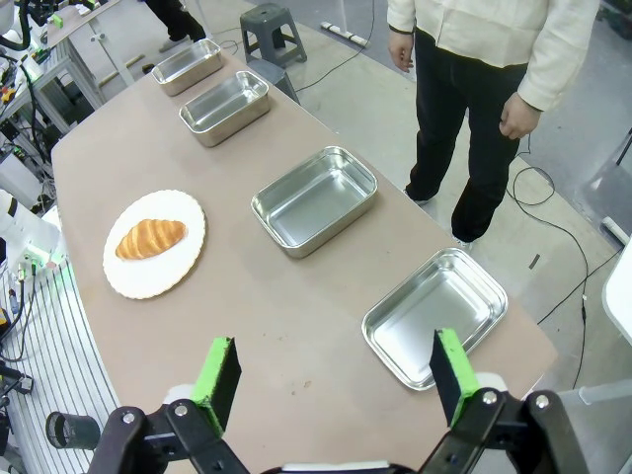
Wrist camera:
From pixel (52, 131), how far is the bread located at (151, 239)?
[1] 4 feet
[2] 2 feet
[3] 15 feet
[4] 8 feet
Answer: [4]
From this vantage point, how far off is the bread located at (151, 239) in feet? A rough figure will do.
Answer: 2 feet.
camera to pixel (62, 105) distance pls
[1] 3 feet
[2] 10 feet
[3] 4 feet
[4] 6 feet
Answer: [4]
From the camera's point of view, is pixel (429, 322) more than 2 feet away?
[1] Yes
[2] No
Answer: [2]
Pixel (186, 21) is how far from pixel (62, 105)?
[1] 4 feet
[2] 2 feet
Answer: [1]
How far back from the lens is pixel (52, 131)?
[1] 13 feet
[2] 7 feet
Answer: [2]
